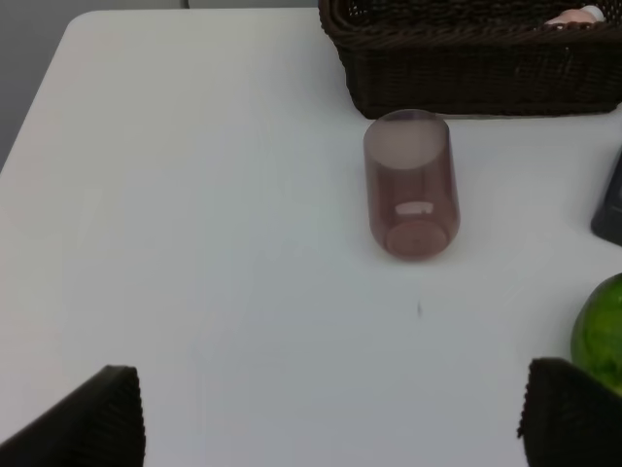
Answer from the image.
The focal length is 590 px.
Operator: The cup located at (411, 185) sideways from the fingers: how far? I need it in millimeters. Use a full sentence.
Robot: Seen from the wrist camera, the cup located at (411, 185) is offset from the fingertips by 62 millimeters to the right.
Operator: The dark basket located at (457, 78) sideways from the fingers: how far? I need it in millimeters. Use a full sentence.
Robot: Seen from the wrist camera, the dark basket located at (457, 78) is offset from the fingertips by 109 millimeters to the right.
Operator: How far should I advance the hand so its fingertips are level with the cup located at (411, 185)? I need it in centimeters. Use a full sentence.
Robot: Depth-wise, along the approach, the cup located at (411, 185) lies in front of the fingers by 27.6 centimeters.
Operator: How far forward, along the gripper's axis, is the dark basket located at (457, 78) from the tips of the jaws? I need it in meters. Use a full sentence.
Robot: The remaining forward travel before the fingers are even with the dark basket located at (457, 78) is 0.372 meters.
